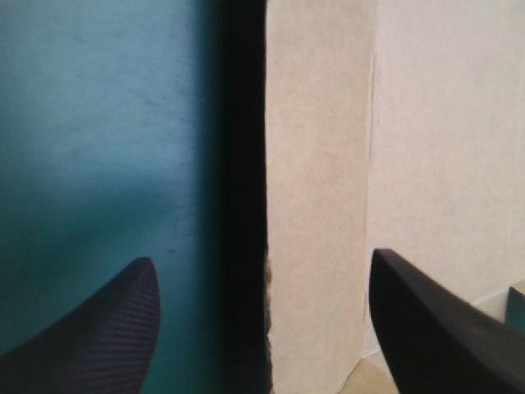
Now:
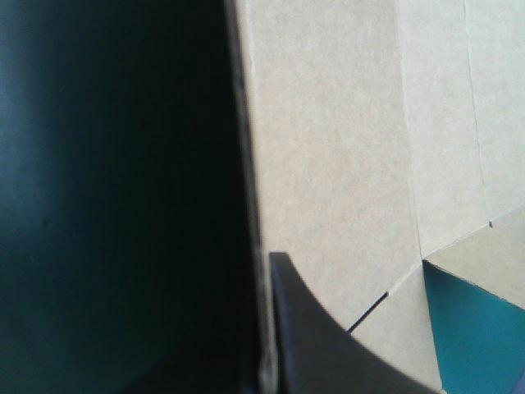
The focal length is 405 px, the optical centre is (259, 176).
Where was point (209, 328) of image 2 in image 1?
on the gripper
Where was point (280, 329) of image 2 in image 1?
on the gripper
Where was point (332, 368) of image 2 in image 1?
on the gripper
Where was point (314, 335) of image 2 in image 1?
on the gripper
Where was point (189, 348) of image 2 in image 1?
on the gripper
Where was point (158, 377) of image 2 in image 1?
on the gripper
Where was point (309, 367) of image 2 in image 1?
on the gripper
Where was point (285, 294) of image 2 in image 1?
on the gripper
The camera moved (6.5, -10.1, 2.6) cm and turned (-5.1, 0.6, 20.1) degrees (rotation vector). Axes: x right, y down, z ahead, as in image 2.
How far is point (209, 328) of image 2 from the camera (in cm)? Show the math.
Match in image 1: it moves with the camera, so can't triangulate
Depth ≈ 7.9 cm
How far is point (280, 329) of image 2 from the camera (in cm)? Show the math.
Match in image 1: it moves with the camera, so can't triangulate
Depth ≈ 7.8 cm
